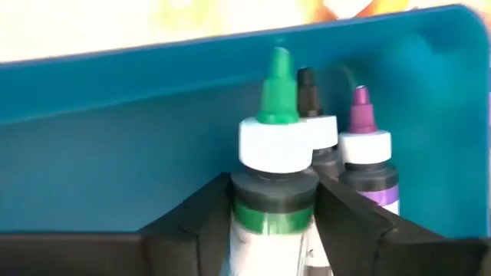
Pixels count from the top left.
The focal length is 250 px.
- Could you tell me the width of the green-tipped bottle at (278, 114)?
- Something like 12 mm.
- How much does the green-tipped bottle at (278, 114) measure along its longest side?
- It's about 26 mm long.
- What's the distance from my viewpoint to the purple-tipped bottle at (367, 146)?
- I'd estimate 119 mm.
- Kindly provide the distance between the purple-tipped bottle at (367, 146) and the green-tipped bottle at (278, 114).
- About 60 mm, straight-line.
